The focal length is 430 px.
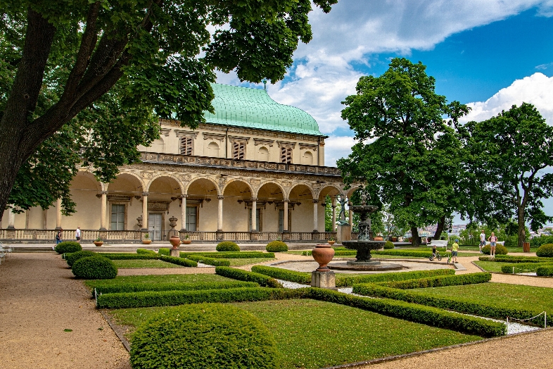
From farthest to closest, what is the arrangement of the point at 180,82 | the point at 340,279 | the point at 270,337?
the point at 340,279 → the point at 180,82 → the point at 270,337

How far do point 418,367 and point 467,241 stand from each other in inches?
1752

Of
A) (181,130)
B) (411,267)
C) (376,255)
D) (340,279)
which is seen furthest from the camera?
(181,130)

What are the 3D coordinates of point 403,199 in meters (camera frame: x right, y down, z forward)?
(9.72, 1.16, 32.67)

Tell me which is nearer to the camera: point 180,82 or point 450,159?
point 180,82

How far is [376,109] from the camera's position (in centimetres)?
3381

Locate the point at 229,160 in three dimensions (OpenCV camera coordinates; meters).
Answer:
(-4.06, -2.10, 37.52)

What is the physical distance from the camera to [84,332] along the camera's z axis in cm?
772

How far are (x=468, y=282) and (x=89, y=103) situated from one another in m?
13.1

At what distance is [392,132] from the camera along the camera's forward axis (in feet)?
114

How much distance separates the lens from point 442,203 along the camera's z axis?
100 ft

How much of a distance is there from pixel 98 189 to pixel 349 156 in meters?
20.4

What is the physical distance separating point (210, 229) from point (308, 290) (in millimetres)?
28667

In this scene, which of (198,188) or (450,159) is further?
(198,188)

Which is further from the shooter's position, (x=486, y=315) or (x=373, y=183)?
(x=373, y=183)

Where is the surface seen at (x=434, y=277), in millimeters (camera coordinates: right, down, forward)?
(5126, 3026, 13772)

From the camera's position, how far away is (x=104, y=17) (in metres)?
10.1

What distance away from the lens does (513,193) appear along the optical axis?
3758cm

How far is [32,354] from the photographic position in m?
6.37

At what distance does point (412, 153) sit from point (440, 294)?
21.6 metres

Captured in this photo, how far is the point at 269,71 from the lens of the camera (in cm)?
1169

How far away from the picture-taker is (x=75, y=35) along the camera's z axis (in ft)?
44.2

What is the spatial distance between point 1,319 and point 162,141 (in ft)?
101
